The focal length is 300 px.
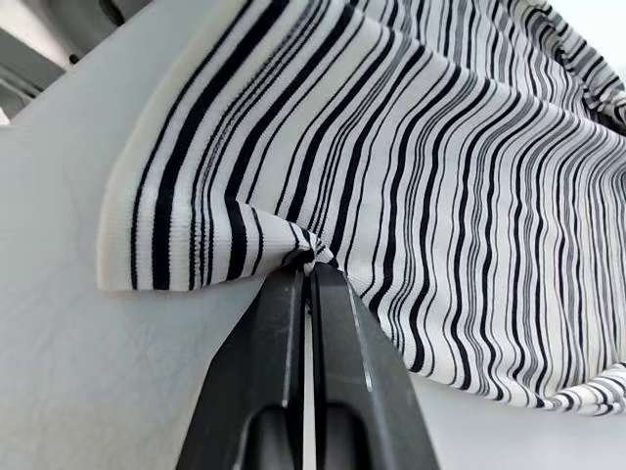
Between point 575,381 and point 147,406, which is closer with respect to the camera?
point 147,406

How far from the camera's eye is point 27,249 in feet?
0.245

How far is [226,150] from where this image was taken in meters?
0.092

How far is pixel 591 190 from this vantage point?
182 millimetres

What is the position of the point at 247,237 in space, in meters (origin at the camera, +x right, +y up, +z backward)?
(-0.018, 0.004, -0.083)

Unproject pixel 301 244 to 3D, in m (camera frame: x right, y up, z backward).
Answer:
(-0.003, 0.003, -0.090)

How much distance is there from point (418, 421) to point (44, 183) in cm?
10.4

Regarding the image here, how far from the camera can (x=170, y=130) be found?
82 millimetres

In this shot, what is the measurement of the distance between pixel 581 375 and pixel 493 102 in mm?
160

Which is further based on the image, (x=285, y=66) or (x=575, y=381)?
(x=575, y=381)

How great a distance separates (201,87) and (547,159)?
7.18 inches

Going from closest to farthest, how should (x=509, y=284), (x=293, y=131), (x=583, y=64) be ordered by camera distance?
1. (x=293, y=131)
2. (x=509, y=284)
3. (x=583, y=64)

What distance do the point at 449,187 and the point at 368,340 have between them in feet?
0.329

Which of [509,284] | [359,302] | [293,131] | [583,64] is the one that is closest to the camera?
[359,302]

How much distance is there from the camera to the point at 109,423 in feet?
0.246

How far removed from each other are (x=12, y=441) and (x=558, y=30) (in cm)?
33.0

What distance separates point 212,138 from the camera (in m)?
0.089

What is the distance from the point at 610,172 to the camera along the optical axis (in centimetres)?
18.9

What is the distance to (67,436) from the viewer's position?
72 millimetres

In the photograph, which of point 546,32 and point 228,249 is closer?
point 228,249

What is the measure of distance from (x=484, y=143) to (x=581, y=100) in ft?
0.432

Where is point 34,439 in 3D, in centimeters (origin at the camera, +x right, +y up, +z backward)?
(-6.7, -4.5, -7.0)

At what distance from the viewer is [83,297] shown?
0.256ft
